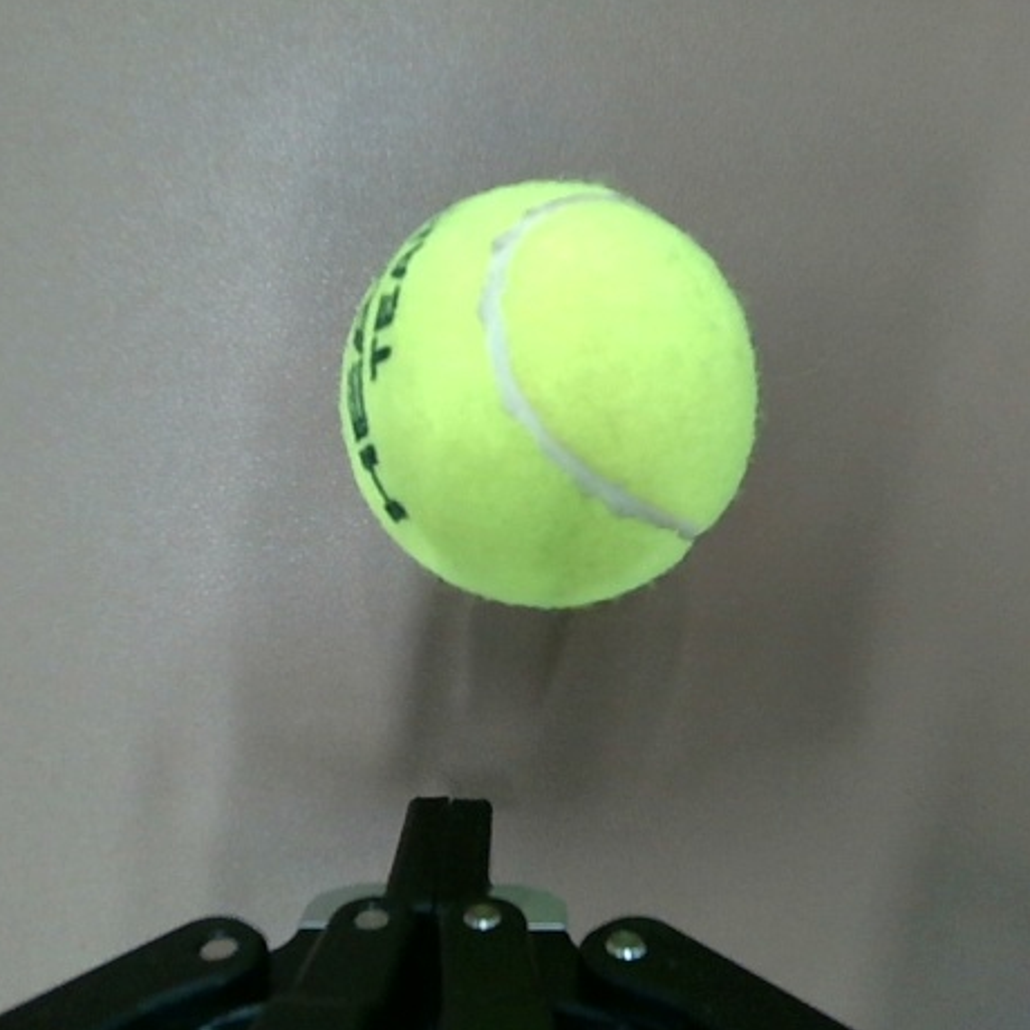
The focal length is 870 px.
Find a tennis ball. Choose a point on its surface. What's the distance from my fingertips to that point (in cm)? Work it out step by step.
Where the fingertips would meet: at (447, 848), depth ≈ 16.4 cm
Tennis ball: at (551, 388), depth ≈ 11.5 cm
Forward = object depth − fingertip depth = 11.5 − 16.4 = -4.9 cm
Right of the fingertips ≈ 1.7 cm
Down from the fingertips ≈ -8.0 cm
Total distance = √(forward² + right² + down²) = √((-4.9)² + 1.7² + (-8.0)²) = 9.5 cm
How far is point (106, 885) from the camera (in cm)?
17.6
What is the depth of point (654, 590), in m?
0.175
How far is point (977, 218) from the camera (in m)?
0.170
